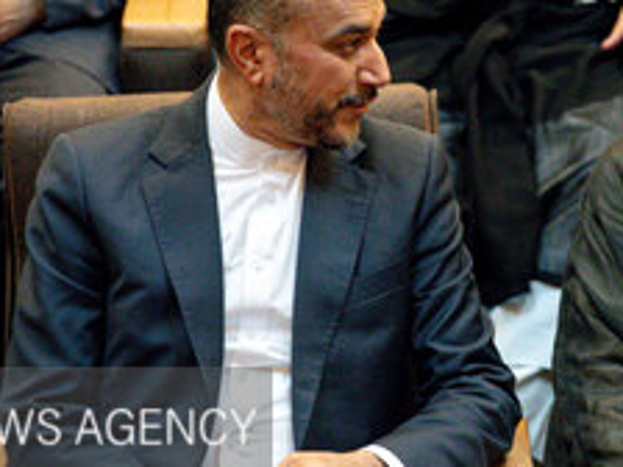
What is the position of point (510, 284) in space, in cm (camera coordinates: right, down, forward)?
(31, 8, 327)

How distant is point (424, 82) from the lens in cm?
353

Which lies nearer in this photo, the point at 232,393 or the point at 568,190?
the point at 232,393

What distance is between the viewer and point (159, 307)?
2549 millimetres

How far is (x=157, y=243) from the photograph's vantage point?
254 centimetres

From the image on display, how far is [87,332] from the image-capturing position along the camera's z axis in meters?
2.55

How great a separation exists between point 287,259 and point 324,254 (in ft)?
0.23

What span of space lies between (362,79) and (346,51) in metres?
0.04

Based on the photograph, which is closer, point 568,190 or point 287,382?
point 287,382

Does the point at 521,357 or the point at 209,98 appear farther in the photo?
the point at 521,357

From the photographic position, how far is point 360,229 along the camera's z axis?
8.44 ft

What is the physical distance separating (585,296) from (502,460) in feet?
0.82

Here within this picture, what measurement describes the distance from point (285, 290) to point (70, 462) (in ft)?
1.08

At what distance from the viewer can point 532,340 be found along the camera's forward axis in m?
3.29

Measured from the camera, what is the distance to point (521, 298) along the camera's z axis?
10.8 ft

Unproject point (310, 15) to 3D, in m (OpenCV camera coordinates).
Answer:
(0.00, -0.26, 2.52)

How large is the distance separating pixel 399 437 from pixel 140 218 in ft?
1.34

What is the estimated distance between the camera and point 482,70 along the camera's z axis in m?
3.49

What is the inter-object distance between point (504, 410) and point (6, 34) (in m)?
1.53

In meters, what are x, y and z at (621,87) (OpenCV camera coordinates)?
(0.51, -0.24, 3.44)

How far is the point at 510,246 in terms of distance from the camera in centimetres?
328
